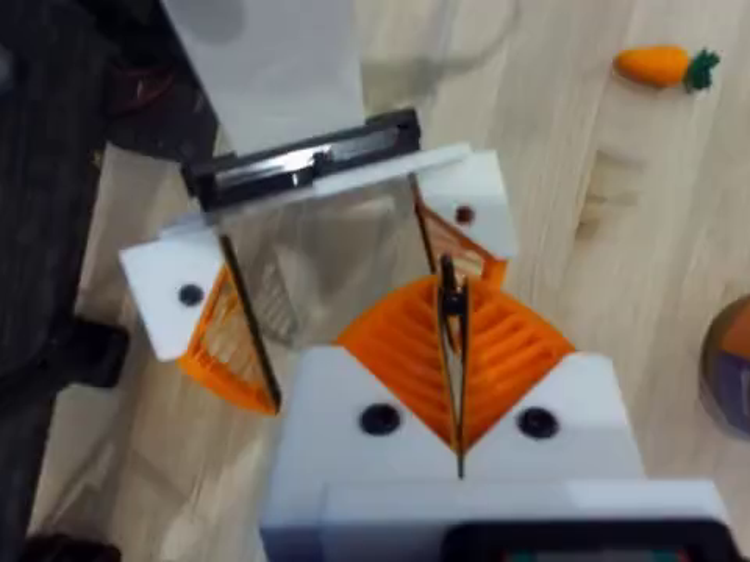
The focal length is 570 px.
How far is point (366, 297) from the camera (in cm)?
44.9
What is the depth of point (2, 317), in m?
1.171
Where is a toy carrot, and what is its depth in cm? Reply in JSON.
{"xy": [658, 64], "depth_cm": 44.4}
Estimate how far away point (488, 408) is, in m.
0.147
